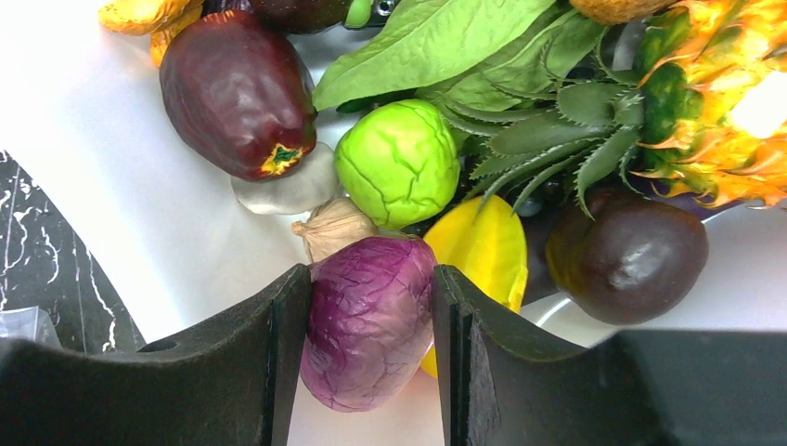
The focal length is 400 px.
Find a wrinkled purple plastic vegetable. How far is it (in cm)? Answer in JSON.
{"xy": [369, 326], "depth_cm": 13.1}
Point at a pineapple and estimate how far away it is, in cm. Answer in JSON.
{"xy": [715, 103], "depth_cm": 14.4}
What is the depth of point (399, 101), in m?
0.210
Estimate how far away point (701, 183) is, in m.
0.164
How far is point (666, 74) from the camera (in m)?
0.155
